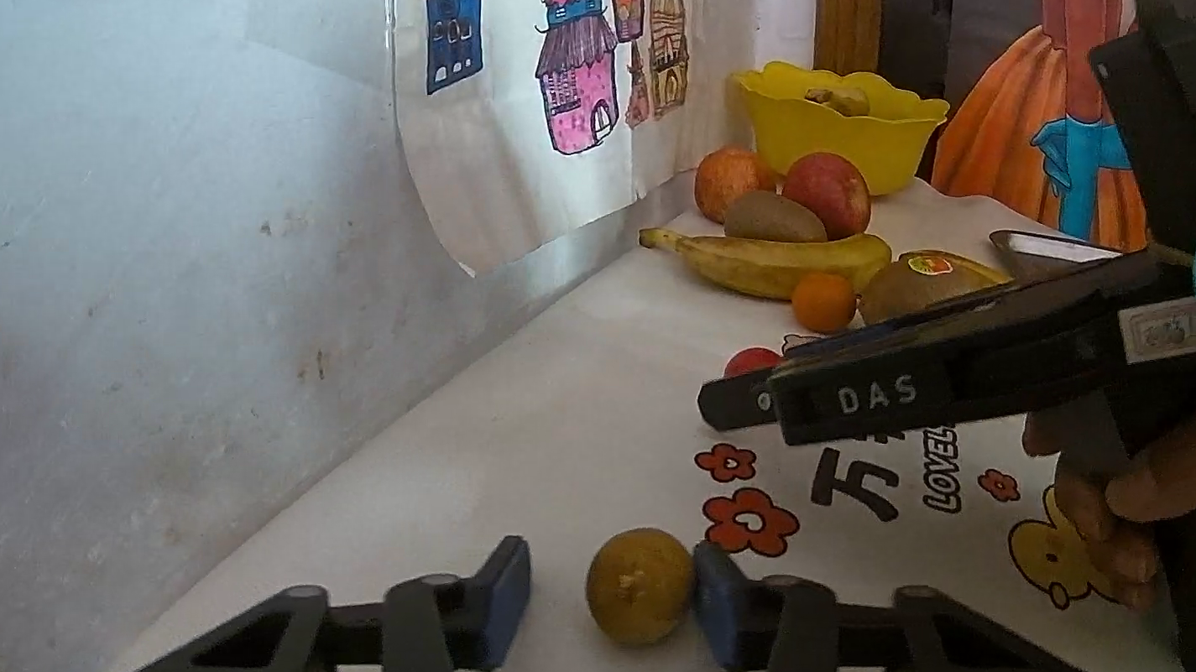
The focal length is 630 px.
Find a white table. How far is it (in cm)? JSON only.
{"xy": [523, 444], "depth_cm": 22.6}
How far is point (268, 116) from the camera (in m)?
0.15
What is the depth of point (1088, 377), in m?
0.11
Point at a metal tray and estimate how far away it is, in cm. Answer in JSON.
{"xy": [1052, 247], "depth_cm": 45.3}
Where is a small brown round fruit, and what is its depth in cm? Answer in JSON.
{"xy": [638, 586], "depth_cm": 14.5}
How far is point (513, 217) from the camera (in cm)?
25.9
